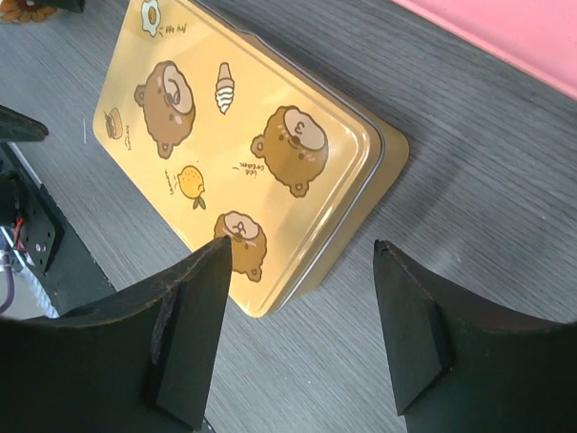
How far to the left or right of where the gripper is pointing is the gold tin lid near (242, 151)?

Left by 2.9 cm.

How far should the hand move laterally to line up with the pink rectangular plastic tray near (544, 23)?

Right by 10.3 cm.

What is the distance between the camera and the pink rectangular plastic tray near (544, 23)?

About 15.6 cm.

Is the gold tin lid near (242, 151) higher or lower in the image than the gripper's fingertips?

Higher.

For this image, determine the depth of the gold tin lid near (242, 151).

About 18.5 cm.

